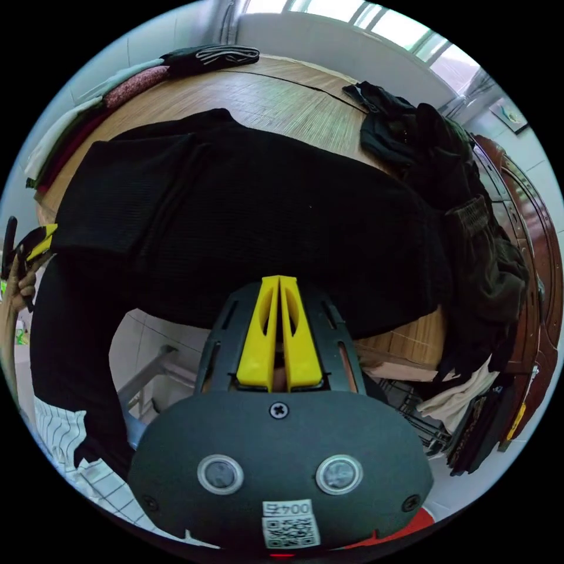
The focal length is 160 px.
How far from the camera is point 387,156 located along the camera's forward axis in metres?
0.46

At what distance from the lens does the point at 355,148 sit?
1.497ft

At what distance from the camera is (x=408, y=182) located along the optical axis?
1.522ft

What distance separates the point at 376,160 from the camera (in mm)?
473

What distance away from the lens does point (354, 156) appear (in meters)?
0.45

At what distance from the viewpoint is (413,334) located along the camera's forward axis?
385mm
